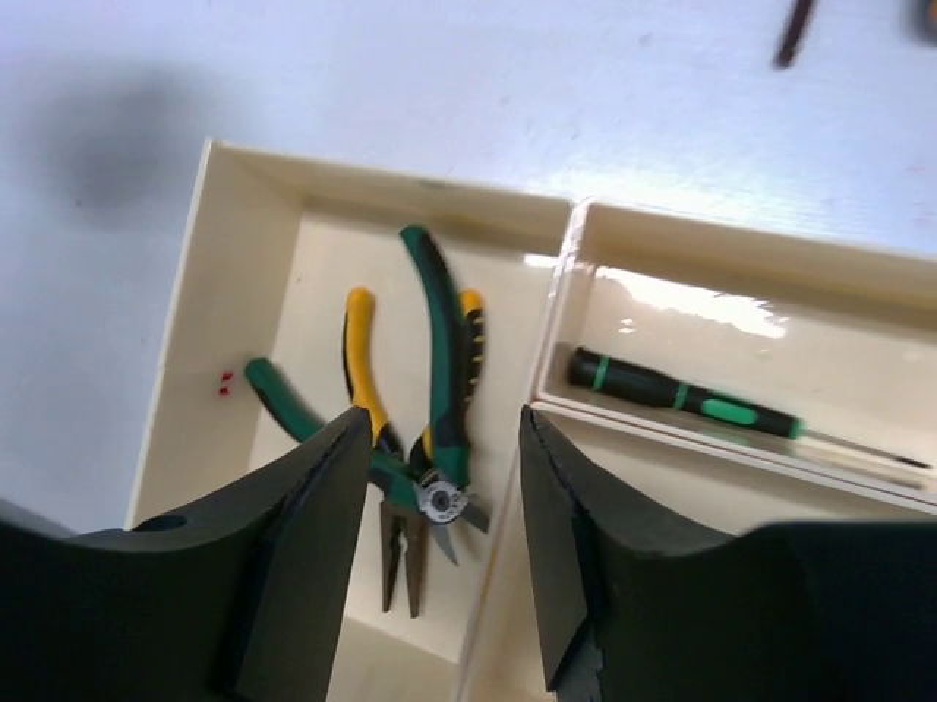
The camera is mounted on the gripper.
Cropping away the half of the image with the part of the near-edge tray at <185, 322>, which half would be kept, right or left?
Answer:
Right.
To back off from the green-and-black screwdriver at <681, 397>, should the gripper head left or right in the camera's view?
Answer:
Left.
